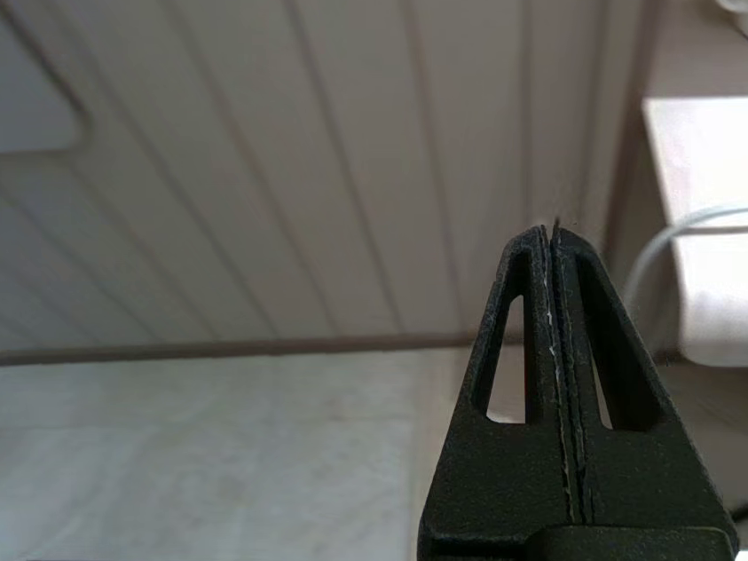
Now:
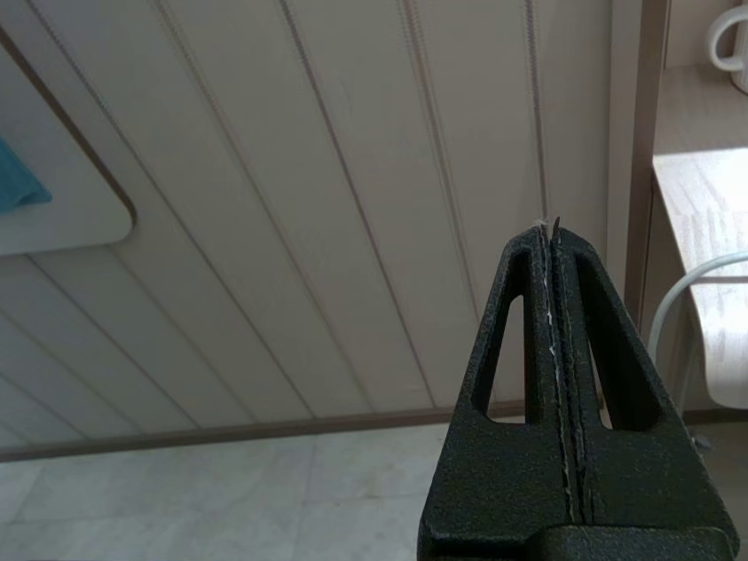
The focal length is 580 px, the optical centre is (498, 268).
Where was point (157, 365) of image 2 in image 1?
[115, 279]
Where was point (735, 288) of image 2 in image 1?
[716, 239]
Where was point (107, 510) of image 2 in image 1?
[66, 420]
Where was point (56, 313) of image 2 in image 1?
[1, 220]
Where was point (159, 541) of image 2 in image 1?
[120, 453]
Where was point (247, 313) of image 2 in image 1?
[210, 232]
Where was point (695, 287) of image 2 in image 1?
[678, 239]
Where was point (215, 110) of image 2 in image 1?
[174, 10]
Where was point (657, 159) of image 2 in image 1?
[650, 103]
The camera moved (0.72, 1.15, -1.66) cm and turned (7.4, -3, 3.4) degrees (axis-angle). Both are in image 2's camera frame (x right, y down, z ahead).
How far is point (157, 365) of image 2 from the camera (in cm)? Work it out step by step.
Match in image 1: (115, 279)
Lens distortion: small
Without the rotation = (115, 279) rotated by (-7.4, 3, -3.4) degrees = (156, 374)
Disparity in y = 374 - 365 = 9 px, too small to triangulate
Depth by eye ~ 97.6 cm
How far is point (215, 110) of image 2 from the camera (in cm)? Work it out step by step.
Match in image 1: (174, 10)
Lens distortion: small
Without the rotation = (174, 10) rotated by (-7.4, 3, -3.4) degrees = (214, 118)
Disparity in y = 118 - 110 = 8 px, too small to triangulate
Depth by eye ~ 64.2 cm
